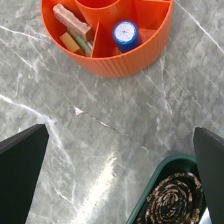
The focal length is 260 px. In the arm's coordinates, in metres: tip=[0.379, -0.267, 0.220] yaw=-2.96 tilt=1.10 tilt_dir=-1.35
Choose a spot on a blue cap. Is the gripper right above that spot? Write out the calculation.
Blue cap: at (125, 34)
Going straight down, the gripper lands at: (137, 147)
Offset right in the picture ~ -0.008 m
Offset up in the picture ~ 0.113 m
Picture right, in the arm's axes = (cos(yaw), sin(yaw)) = (cos(-2.96), sin(-2.96)) = (-0.984, -0.181)
Picture up, in the arm's axes = (-sin(yaw), cos(yaw)) = (0.181, -0.984)
Move = offset right * picture right + offset up * picture up = -0.008 * (-0.984, -0.181) + 0.113 * (0.181, -0.984) = (0.028, -0.110) m
Target = tip + move = (0.379, -0.267) + (0.028, -0.110) = (0.407, -0.377) m
Length of the move = sqrt(0.028**2 + (-0.110)**2) = 0.114 m
Lined up (within 0.02 m)? 0.114 >= 0.02, so no
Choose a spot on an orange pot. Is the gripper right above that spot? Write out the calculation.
Orange pot: at (118, 57)
Going straight down, the gripper lands at: (137, 147)
Offset right in the picture ~ -0.014 m
Offset up in the picture ~ 0.088 m
Picture right, in the arm's axes = (cos(yaw), sin(yaw)) = (cos(-2.96), sin(-2.96)) = (-0.984, -0.181)
Picture up, in the arm's axes = (-sin(yaw), cos(yaw)) = (0.181, -0.984)
Move = offset right * picture right + offset up * picture up = -0.014 * (-0.984, -0.181) + 0.088 * (0.181, -0.984) = (0.030, -0.084) m
Target = tip + move = (0.379, -0.267) + (0.030, -0.084) = (0.409, -0.351) m
Length of the move = sqrt(0.030**2 + (-0.084)**2) = 0.089 m
Lined up (within 0.02 m)? 0.089 >= 0.02, so no
